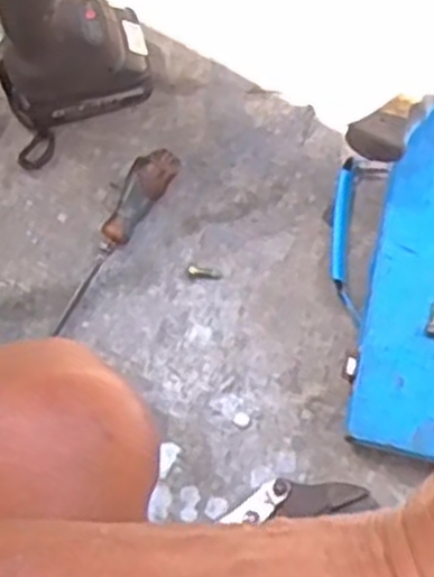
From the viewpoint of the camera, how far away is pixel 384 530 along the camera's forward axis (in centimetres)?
27.6

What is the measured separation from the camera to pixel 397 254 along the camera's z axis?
0.637m

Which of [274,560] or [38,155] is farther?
[38,155]

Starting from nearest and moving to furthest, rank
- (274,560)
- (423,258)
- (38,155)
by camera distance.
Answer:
(274,560)
(423,258)
(38,155)

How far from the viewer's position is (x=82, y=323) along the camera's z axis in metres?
0.678

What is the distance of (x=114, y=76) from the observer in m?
0.650

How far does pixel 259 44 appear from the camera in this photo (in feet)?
2.415

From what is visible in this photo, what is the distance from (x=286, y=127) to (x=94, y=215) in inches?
6.85

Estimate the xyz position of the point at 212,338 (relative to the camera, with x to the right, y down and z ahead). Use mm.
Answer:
(-4, 37, 673)

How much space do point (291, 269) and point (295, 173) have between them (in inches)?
3.19

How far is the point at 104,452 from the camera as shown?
0.356 metres

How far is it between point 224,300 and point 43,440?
0.347 metres

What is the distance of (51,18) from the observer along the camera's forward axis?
596 millimetres

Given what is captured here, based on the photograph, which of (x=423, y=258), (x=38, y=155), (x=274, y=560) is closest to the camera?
(x=274, y=560)

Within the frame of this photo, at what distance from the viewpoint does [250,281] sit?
682 millimetres

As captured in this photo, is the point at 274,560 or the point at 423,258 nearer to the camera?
the point at 274,560

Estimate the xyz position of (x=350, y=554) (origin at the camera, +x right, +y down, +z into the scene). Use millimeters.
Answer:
(39, 77, 273)

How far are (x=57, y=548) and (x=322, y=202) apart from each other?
0.454m

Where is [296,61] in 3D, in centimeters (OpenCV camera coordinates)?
(7.0, -19.8, 73.7)

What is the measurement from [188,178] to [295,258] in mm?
108

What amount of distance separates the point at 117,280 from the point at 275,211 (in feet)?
0.451

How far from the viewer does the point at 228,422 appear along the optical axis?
66.0 centimetres
